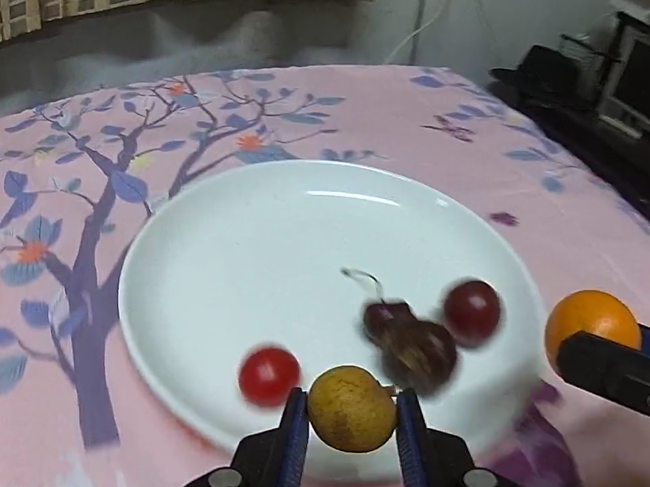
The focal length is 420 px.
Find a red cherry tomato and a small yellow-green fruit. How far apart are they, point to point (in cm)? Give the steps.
Red cherry tomato: pixel (270, 375), depth ≈ 18.8 cm
Small yellow-green fruit: pixel (351, 409), depth ≈ 11.0 cm
Gap across the image ≈ 3.8 cm
Depth gap = 18.8 − 11.0 = 7.8 cm
Total distance = √(gap across the image² + depth gap²) = √(3.8² + 7.8²) = 8.7 cm
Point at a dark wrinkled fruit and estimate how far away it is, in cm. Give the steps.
Location: (415, 355)
Edges: (386, 339), (453, 370)
Span in the image = √((453 − 386)² + (370 − 339)²) = 74 px
Actual span ≈ 3.8 cm
Depth = focal length × actual span / span in the image = 420 × 3.8 / 74 = 21.6 cm
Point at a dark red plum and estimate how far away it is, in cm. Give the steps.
Location: (471, 310)
Edges: (454, 286), (491, 337)
Span in the image = √((491 − 454)² + (337 − 286)²) = 63 px
Actual span ≈ 3.8 cm
Depth = focal length × actual span / span in the image = 420 × 3.8 / 63 = 25.3 cm
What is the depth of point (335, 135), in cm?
43.6
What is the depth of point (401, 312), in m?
0.23
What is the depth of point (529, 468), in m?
0.20
